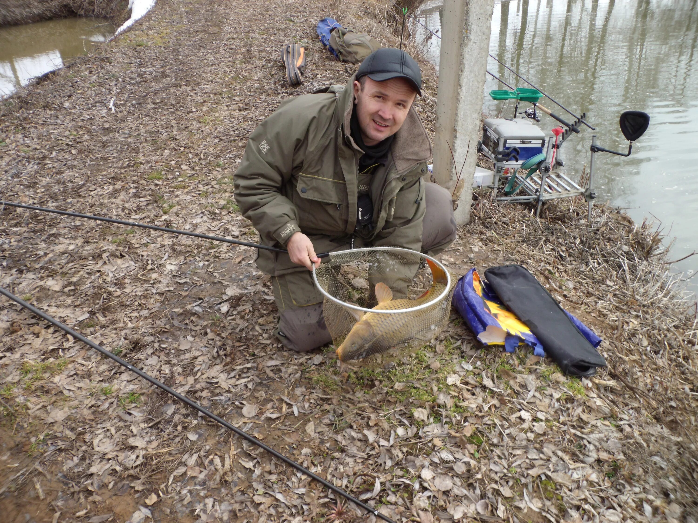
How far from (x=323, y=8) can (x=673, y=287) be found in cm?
1116

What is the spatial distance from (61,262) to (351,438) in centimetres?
289

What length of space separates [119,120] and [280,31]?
536cm

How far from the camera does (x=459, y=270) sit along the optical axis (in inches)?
143

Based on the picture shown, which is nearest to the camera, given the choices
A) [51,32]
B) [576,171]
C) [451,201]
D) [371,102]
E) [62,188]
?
[371,102]

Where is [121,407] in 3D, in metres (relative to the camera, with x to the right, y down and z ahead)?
(-1.28, 0.82, 2.45)

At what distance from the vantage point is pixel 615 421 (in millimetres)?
2414

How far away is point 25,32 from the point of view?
49.3ft

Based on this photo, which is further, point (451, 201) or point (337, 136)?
point (451, 201)

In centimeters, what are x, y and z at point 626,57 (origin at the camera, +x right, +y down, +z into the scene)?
(664, -486, 1038)

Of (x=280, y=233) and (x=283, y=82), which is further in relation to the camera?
(x=283, y=82)

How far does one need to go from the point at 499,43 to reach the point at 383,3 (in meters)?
3.50

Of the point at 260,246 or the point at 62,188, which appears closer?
the point at 260,246

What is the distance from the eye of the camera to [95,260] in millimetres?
3633

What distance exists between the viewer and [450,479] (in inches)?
83.2

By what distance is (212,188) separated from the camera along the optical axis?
4770 millimetres

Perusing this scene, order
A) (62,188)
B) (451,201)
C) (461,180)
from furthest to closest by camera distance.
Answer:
(62,188), (461,180), (451,201)

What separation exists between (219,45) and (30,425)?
30.8 ft

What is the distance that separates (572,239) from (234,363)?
3.38 meters

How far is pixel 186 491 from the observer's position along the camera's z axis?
2.07 meters

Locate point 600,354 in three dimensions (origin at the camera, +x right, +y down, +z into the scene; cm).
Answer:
(162, 60, 279)

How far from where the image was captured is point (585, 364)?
2582 millimetres

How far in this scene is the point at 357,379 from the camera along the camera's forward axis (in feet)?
8.57
